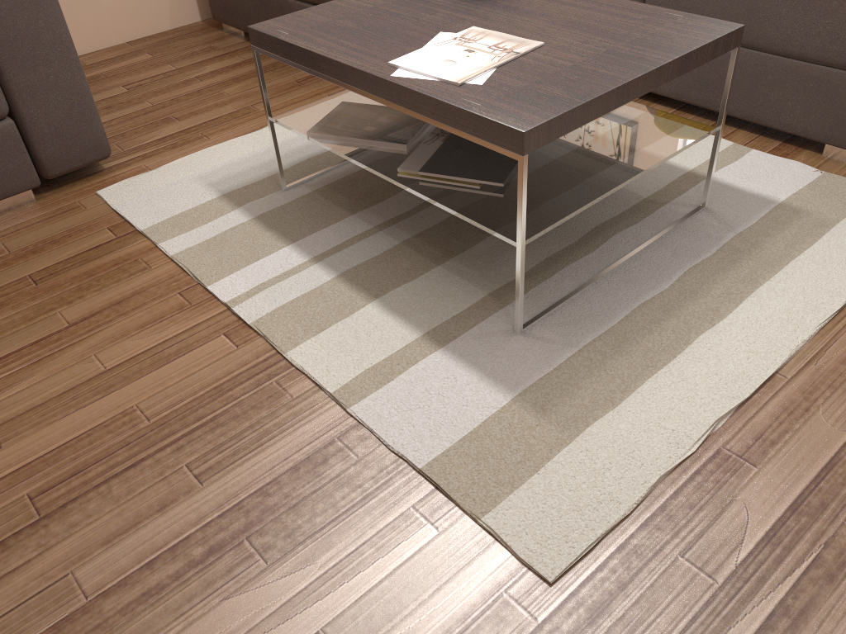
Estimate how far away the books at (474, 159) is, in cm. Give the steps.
Edge pixels: (434, 152), (507, 181)
True size ≈ 22.0 cm
Size in pixels = sqrt((507 - 434)^2 + (181 - 152)^2) = 79 px
Focal length ≈ 730 px
Depth = focal length * true size / size in pixels = 730 * 22.0 / 79 = 203.3 cm
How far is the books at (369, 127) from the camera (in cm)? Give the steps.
Edge pixels: (320, 120), (427, 134)
True size ≈ 33.3 cm
Size in pixels = sqrt((427 - 320)^2 + (134 - 120)^2) = 108 px
Depth = focal length * true size / size in pixels = 730 * 33.3 / 108 = 225.1 cm
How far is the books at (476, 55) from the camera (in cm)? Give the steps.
Edge pixels: (394, 58), (528, 52)
True size ≈ 34.3 cm
Size in pixels = sqrt((528 - 394)^2 + (58 - 52)^2) = 134 px
Depth = focal length * true size / size in pixels = 730 * 34.3 / 134 = 186.9 cm
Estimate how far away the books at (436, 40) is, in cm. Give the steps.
Edge pixels: (397, 68), (489, 77)
True size ≈ 23.5 cm
Size in pixels = sqrt((489 - 397)^2 + (77 - 68)^2) = 92 px
Depth = focal length * true size / size in pixels = 730 * 23.5 / 92 = 186.5 cm
